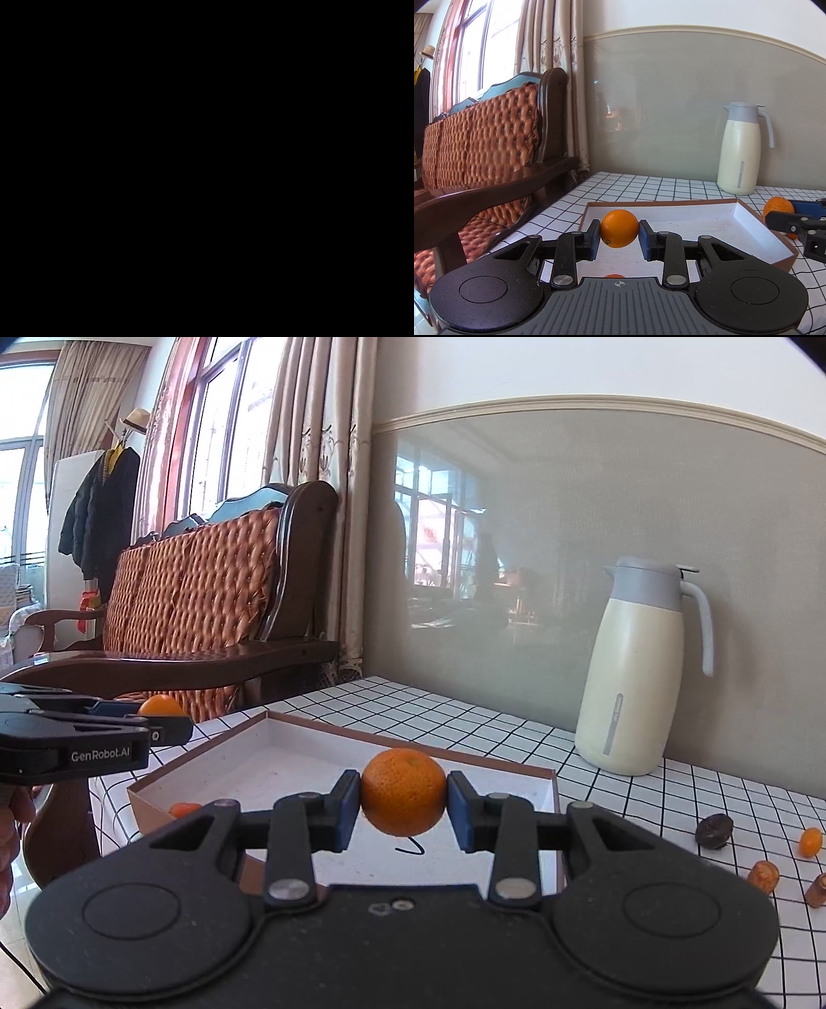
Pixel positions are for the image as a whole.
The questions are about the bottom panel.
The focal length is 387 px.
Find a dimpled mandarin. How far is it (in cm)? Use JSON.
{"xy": [403, 791], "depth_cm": 12.8}
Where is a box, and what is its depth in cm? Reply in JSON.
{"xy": [553, 792], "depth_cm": 31.0}
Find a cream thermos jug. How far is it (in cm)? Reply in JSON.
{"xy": [637, 668], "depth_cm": 39.6}
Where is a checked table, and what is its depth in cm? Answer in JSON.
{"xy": [671, 787], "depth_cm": 39.3}
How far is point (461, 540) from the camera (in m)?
0.660
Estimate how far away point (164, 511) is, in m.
1.541
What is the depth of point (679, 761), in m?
0.487
